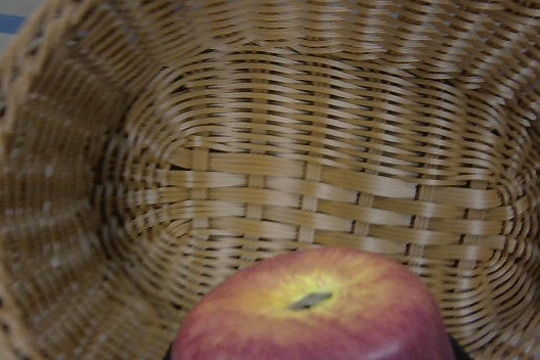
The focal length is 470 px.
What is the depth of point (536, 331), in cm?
28.2
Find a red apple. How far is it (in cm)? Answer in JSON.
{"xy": [326, 338], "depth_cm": 11.9}
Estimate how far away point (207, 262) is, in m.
0.254
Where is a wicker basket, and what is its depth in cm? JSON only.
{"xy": [217, 106], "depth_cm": 25.8}
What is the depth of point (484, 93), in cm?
28.2
